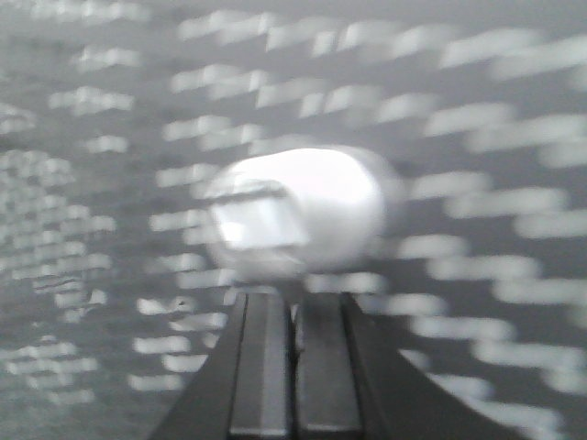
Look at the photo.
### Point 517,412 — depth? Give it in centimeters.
12.8 centimeters

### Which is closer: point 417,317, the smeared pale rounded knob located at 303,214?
the smeared pale rounded knob located at 303,214

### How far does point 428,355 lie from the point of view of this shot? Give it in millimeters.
135 millimeters

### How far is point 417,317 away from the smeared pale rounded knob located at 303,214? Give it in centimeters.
5.2 centimeters

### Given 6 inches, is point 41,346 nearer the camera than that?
no

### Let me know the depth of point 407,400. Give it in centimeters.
6.9 centimeters

